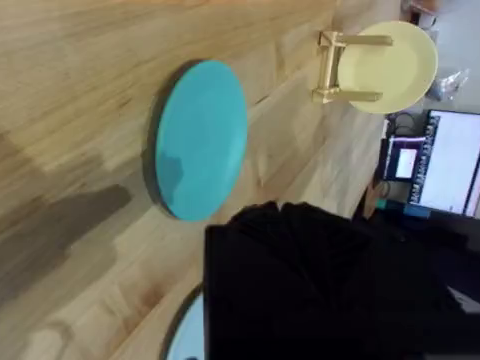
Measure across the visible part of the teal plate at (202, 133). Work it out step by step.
Physical size ≈ 11.4 cm
Opposite edges: (190, 220), (212, 61)
Size in the image = √((212 - 190)² + (220 - 61)²) = 161 px
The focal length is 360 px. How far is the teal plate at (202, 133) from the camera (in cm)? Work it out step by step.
Depth = focal length × physical size / size in the image = 360 × 11.4 / 161 = 25.5 cm
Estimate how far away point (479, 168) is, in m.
2.098
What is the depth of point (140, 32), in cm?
20.0
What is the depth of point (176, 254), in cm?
27.3
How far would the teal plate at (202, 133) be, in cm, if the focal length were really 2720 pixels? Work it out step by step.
Depth = focal length × physical size / size in the image = 2720 × 11.4 / 161 = 192.6 cm
